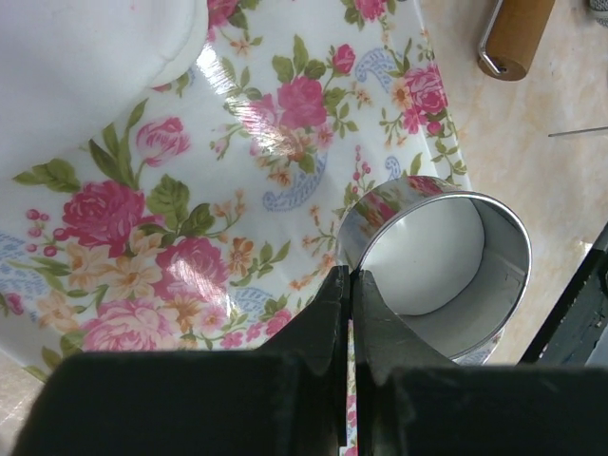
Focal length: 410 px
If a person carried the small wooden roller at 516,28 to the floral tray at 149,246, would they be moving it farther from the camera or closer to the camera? closer
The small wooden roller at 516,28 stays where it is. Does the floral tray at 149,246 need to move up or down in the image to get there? up
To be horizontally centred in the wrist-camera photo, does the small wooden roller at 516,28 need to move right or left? left
